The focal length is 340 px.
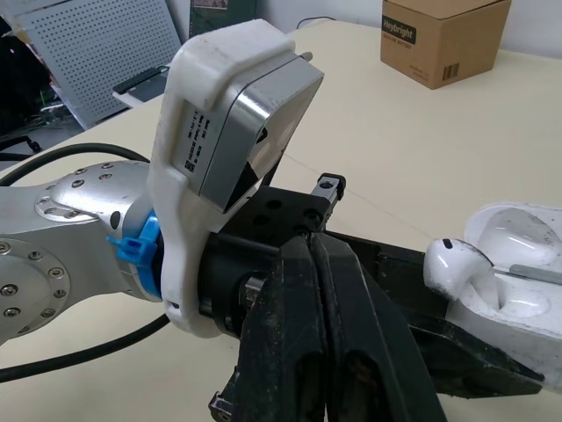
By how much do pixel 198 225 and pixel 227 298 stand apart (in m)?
0.028

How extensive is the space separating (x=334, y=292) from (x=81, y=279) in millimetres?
149

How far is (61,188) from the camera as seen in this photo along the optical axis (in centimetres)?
16.7

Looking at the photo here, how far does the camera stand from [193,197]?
10.9 centimetres

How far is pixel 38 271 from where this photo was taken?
15.4 centimetres

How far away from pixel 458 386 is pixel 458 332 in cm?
1.7

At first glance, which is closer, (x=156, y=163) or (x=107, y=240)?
(x=156, y=163)

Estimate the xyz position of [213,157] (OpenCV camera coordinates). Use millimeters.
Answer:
(-18, -14, 91)

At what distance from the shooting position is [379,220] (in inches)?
13.76

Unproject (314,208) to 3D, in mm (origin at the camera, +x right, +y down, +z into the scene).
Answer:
(13, -1, 142)

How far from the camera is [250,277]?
119mm

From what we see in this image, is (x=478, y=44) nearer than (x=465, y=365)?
No

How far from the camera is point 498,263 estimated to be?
10.2 cm

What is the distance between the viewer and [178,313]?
0.126 metres

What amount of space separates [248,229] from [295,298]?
6.6 cm

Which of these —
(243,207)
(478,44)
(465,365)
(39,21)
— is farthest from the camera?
(39,21)

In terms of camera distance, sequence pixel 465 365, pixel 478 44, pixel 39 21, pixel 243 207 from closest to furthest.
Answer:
pixel 465 365, pixel 243 207, pixel 478 44, pixel 39 21

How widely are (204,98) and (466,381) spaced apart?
0.333ft

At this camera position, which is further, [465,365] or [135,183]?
[135,183]

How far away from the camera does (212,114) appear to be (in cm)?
8.5

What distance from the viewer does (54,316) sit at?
169mm

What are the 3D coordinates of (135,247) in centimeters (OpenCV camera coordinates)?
(-6.2, 1.5, 14.3)

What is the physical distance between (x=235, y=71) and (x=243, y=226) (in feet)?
0.206
